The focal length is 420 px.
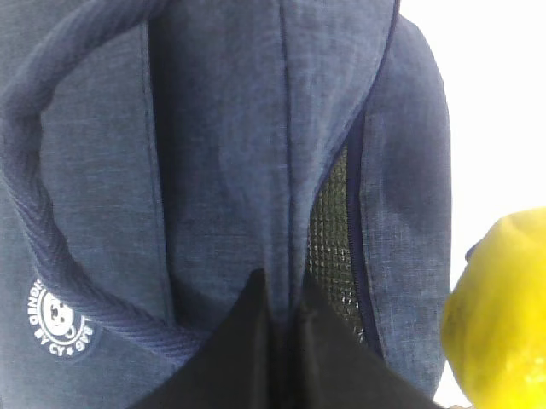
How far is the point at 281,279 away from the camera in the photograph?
0.346ft

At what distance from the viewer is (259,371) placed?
0.238ft

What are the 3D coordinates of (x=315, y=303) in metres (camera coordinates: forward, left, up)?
(0.096, -0.010, -0.026)

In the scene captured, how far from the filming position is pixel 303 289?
102 mm

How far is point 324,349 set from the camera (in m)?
0.078

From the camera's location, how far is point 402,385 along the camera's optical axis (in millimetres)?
67

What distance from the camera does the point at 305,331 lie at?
0.084 metres

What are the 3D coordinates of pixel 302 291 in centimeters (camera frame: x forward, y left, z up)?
(10.1, -0.7, -2.4)

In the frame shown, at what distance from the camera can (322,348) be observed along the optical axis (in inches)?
3.09

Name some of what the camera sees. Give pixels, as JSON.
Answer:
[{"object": "lemon", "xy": [499, 310]}]

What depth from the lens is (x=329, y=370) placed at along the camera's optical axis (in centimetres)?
7.1
